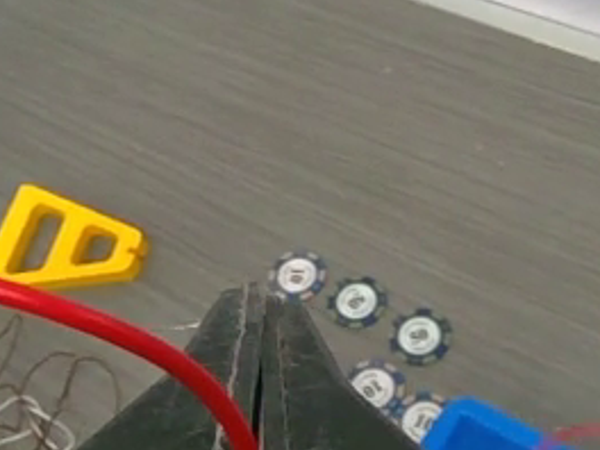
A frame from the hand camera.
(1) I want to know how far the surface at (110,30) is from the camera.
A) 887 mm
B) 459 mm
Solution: A
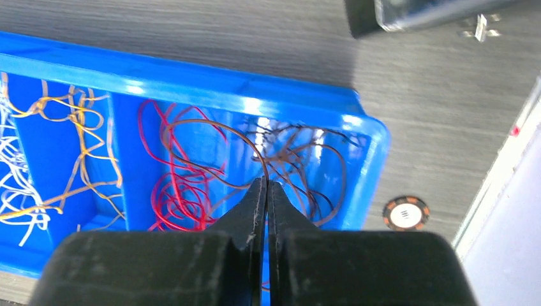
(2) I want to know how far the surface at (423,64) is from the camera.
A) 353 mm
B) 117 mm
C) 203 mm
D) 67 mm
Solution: C
